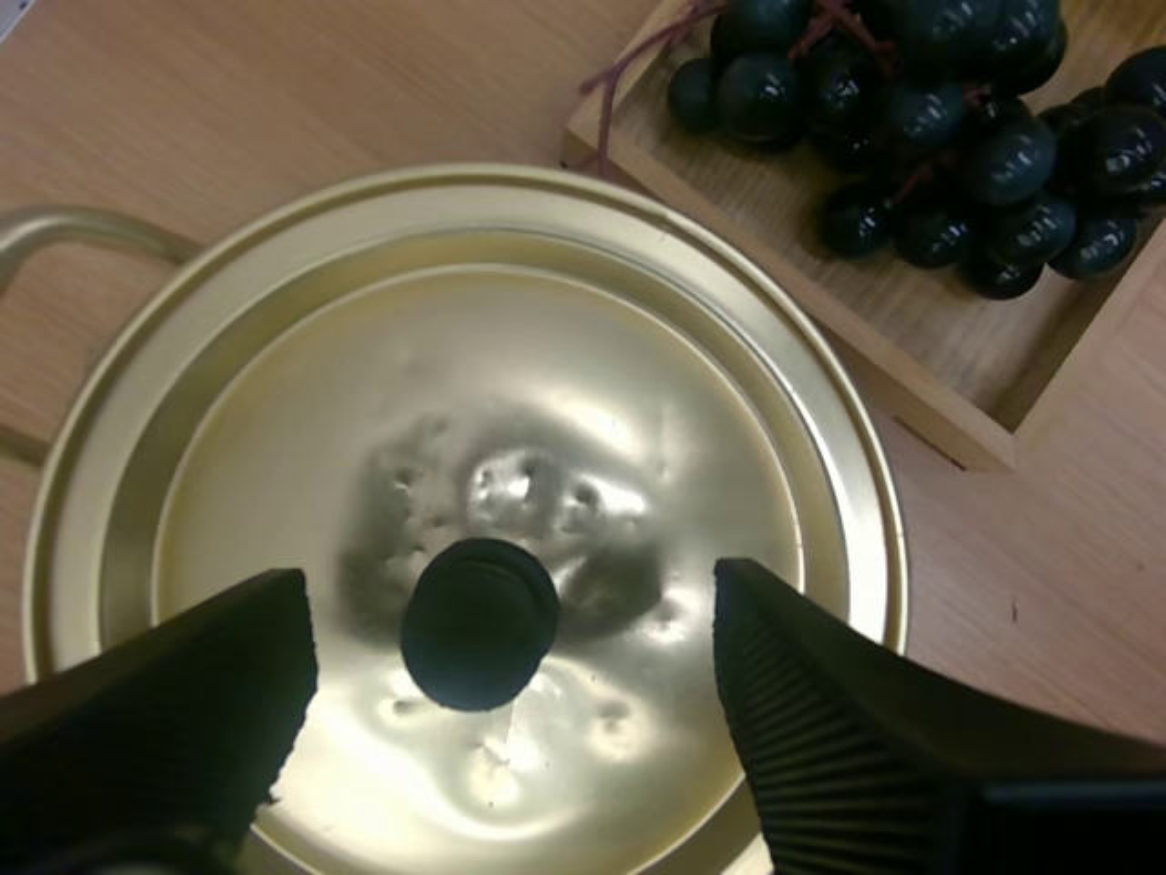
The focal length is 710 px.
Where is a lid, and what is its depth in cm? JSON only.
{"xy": [603, 383], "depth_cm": 14.2}
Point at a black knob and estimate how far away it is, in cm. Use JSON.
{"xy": [478, 622], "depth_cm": 11.7}
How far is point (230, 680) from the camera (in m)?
0.093
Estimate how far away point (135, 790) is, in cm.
7.3
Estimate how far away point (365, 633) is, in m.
0.137
